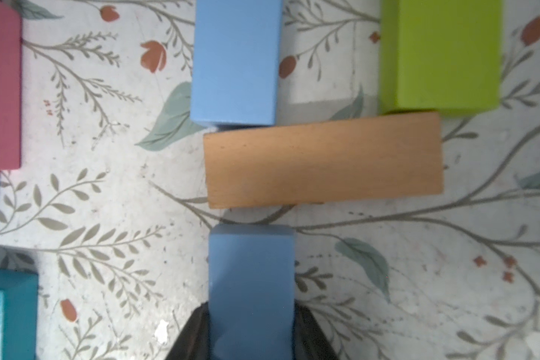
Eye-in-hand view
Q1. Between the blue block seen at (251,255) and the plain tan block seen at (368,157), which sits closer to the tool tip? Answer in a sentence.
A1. The blue block is the closer one.

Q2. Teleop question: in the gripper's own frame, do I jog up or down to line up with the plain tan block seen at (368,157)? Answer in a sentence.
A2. Go up.

